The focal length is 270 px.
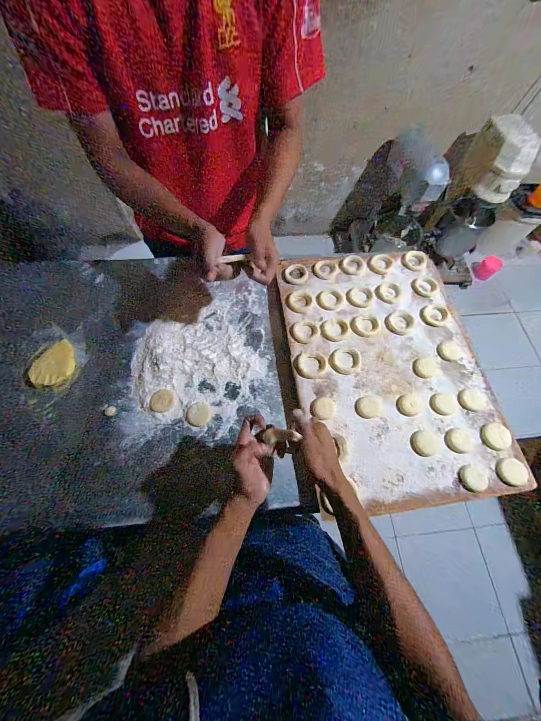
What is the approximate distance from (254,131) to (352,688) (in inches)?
37.25

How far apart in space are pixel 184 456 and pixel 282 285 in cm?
46.2

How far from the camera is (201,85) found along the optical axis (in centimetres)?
49.6

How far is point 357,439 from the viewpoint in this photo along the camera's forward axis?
0.541m

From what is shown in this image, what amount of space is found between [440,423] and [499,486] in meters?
0.144

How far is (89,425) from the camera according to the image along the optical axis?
55.8cm

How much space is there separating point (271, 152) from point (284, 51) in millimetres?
160

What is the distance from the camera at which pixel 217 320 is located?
68.4 cm

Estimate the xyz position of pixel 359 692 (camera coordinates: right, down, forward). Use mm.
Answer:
(102, 383, 310)

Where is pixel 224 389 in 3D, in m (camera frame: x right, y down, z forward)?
(-0.105, 0.066, 0.610)

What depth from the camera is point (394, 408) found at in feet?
1.868

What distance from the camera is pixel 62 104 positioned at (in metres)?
0.501

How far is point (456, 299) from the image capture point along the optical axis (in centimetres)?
224.6

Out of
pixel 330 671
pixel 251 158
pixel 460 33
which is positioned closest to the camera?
pixel 330 671

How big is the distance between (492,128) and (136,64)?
6.023ft

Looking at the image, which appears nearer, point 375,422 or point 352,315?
point 375,422

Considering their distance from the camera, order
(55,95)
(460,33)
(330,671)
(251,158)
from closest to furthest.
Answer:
(330,671), (55,95), (251,158), (460,33)

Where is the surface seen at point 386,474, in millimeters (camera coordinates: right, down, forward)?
(224, 219, 518)

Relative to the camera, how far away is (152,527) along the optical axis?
0.479 m

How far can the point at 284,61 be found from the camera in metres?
0.522

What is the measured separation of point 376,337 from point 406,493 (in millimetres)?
332

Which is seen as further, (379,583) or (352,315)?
(352,315)

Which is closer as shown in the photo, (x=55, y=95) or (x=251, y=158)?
(x=55, y=95)
